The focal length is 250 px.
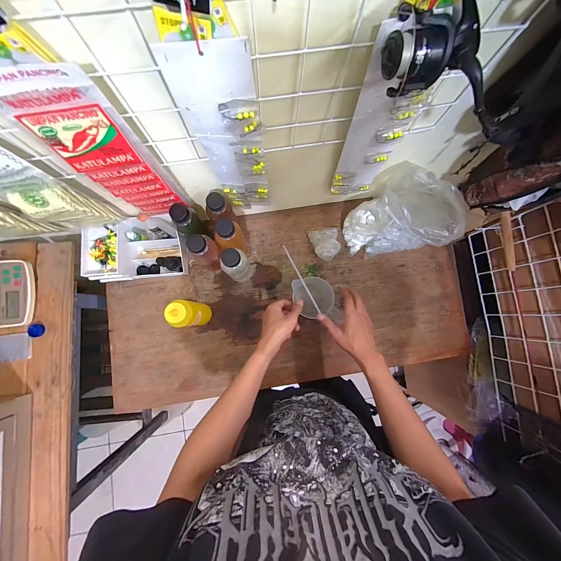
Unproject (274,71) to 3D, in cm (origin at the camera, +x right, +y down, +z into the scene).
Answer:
(-0.8, -26.9, 32.5)

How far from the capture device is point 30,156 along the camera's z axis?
390 millimetres

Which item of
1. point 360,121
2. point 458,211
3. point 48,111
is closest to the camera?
point 48,111

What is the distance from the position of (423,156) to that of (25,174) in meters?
0.77

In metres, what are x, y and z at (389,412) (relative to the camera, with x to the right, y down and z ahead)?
(0.196, 0.239, 0.456)

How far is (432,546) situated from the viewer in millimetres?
220

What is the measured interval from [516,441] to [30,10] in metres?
1.15

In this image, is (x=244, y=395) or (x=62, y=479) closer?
(x=244, y=395)

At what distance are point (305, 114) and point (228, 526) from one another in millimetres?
530

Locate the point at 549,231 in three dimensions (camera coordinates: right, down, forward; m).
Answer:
(0.573, -0.105, 0.537)

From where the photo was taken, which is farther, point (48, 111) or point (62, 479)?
point (62, 479)

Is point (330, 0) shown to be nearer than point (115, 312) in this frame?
Yes

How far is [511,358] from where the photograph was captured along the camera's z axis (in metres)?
0.65

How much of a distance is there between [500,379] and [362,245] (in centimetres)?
51.7

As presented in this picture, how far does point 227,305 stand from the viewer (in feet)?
2.33

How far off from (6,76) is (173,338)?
22.45 inches

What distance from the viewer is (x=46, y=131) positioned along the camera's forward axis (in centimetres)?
32.1

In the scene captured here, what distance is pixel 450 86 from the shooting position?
1.280 ft

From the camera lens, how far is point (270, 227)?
749 millimetres

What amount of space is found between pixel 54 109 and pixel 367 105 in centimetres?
40.9

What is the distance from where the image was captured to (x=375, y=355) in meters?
0.51

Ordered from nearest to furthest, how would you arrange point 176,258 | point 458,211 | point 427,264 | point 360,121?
point 360,121, point 458,211, point 176,258, point 427,264

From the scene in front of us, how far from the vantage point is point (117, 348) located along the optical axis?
0.69 metres
